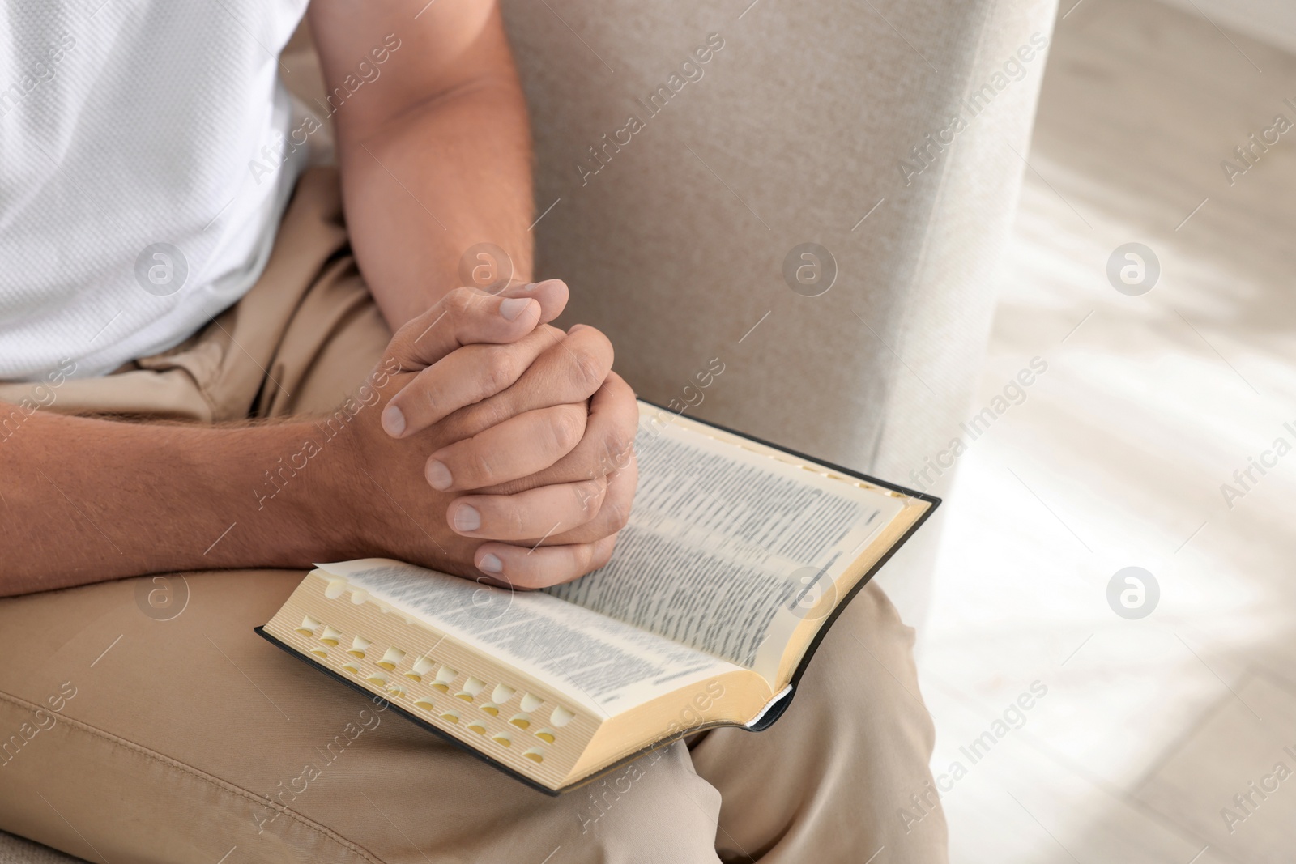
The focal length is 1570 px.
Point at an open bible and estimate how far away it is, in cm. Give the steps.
Pixel: (620, 621)
Edge pixels: (330, 673), (931, 512)
Size in pixels = √((931 − 330)² + (673 − 512)²) = 622 px
Physical size ≈ 26.0 cm
Distance = focal length × physical size / size in pixels = 1570 × 26.0 / 622 = 65.6 cm
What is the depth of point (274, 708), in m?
0.642
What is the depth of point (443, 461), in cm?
68.0
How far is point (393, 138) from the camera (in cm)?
87.0
